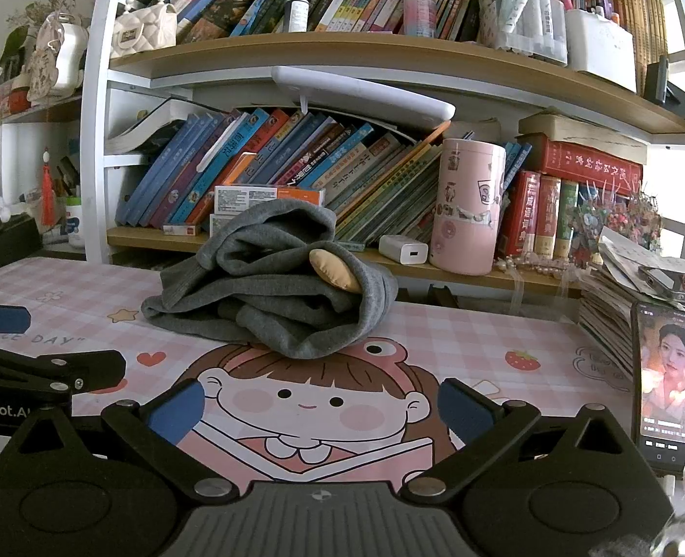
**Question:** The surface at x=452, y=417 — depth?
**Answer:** 10.9 cm.

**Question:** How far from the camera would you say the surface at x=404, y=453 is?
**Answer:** 19.6 cm.

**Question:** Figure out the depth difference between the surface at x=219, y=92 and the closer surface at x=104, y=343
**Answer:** 35.9 cm.

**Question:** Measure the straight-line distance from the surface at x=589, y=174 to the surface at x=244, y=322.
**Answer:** 52.7 cm.

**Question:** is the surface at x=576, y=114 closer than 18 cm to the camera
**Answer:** No.

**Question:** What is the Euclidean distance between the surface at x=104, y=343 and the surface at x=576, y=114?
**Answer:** 67.5 cm.

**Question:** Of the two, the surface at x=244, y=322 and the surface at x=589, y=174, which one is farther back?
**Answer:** The surface at x=589, y=174.

